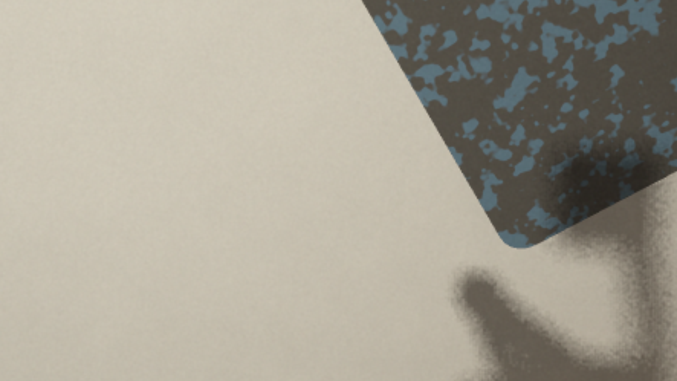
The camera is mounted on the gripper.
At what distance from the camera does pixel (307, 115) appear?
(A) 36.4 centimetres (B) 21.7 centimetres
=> A
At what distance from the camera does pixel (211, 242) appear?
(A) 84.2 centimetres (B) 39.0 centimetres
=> B
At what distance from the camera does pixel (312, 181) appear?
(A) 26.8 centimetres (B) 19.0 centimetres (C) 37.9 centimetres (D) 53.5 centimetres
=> C
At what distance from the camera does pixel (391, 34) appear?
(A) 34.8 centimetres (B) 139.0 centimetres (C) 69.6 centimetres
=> A
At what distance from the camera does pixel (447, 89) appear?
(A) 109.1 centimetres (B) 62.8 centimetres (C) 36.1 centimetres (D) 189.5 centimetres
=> C
